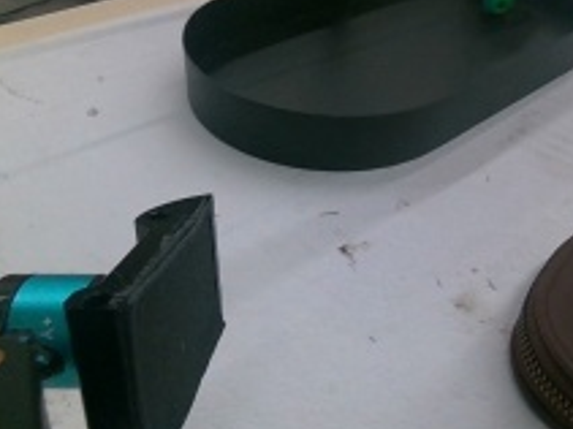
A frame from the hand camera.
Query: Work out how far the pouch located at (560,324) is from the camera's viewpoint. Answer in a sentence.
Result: From where the picture was taken, the pouch located at (560,324) is about 6.8 inches away.
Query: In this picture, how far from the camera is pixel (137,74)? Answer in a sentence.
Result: The depth of pixel (137,74) is 13.4 inches.
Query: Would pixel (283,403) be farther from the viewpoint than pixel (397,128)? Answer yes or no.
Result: No
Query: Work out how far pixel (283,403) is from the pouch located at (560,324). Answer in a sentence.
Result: In the real scene, pixel (283,403) and the pouch located at (560,324) are separated by 3.5 inches, point to point.
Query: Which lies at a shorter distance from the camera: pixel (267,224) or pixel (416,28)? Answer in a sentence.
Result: In this photo, of pixel (267,224) and pixel (416,28), the one closer to the camera is pixel (267,224).
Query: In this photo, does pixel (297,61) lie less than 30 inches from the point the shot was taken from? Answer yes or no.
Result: Yes
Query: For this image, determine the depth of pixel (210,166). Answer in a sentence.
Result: The range from the camera to pixel (210,166) is 10.9 inches.
